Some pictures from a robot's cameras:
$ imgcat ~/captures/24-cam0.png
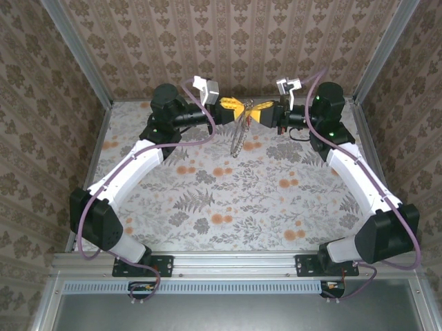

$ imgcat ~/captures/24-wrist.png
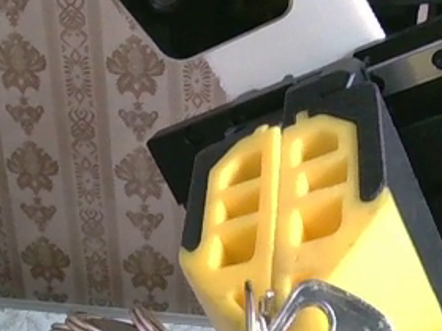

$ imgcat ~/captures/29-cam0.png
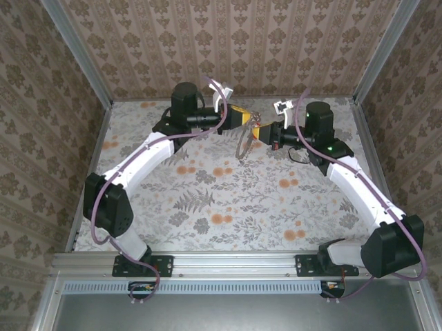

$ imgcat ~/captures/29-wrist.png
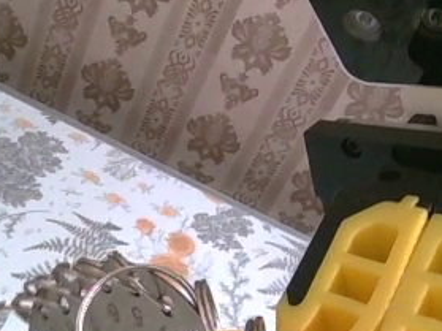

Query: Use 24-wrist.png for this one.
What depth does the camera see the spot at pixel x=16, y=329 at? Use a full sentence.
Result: From the lens, the spot at pixel x=16, y=329 is about 739 mm away.
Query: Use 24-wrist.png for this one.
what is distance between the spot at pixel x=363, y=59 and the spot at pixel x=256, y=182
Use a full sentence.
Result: From the spot at pixel x=363, y=59 to the spot at pixel x=256, y=182 it is 59 mm.
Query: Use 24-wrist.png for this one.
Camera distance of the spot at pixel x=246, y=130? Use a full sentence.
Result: The depth of the spot at pixel x=246, y=130 is 167 mm.
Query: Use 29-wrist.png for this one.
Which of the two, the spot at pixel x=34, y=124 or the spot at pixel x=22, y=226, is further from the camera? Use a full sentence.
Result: Between the spot at pixel x=34, y=124 and the spot at pixel x=22, y=226, the object deeper in the scene is the spot at pixel x=34, y=124.
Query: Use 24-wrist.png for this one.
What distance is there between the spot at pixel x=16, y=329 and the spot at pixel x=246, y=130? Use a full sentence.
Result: distance from the spot at pixel x=16, y=329 to the spot at pixel x=246, y=130 is roughly 655 mm
